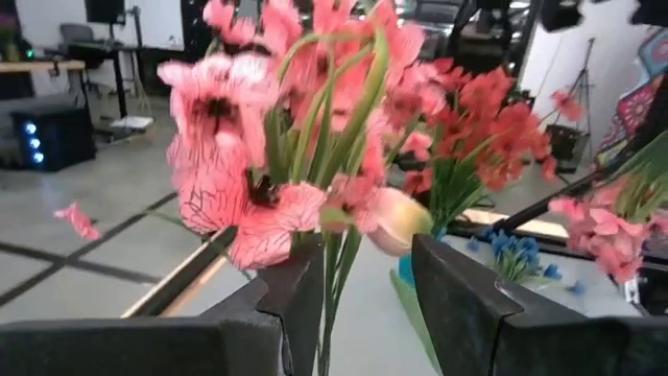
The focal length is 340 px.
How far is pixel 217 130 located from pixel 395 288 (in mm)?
508

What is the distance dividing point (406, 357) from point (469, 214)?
492 millimetres

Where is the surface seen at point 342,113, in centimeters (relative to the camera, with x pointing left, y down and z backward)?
(-0.2, -3.1, -13.4)

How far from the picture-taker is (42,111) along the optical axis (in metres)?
2.665

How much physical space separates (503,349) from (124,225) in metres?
2.585

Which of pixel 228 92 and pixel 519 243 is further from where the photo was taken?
pixel 519 243

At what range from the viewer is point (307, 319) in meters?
0.077

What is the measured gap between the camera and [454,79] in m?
0.368

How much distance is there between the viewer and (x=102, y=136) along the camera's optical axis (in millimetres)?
3508

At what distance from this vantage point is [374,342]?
0.457 metres

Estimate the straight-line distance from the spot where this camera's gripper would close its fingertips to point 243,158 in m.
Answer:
0.051

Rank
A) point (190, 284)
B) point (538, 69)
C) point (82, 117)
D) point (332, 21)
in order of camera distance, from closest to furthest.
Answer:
1. point (332, 21)
2. point (190, 284)
3. point (82, 117)
4. point (538, 69)

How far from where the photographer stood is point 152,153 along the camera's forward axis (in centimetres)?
342.3

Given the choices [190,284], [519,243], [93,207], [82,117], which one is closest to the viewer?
[190,284]

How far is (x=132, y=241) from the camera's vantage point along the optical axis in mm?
2041

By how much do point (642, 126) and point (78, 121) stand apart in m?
3.661

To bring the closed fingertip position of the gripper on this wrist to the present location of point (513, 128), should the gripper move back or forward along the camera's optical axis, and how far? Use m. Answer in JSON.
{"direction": "forward", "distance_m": 0.214}

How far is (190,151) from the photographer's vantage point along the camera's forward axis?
4.22 inches

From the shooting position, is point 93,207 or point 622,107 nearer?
point 93,207

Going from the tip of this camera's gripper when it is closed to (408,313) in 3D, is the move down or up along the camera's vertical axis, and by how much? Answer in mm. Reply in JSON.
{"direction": "down", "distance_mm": 167}

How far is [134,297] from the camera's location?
1.628m

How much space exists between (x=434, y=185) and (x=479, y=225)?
1.430 ft

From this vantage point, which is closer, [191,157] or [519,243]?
[191,157]

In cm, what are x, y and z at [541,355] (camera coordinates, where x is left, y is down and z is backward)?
(-2.9, 2.4, -4.8)

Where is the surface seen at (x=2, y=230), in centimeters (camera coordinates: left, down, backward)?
(201.0, 23.3, -201.2)

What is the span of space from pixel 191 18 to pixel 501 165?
5201 mm

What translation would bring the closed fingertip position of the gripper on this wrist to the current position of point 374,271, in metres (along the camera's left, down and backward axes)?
(-0.055, 0.123, -0.494)
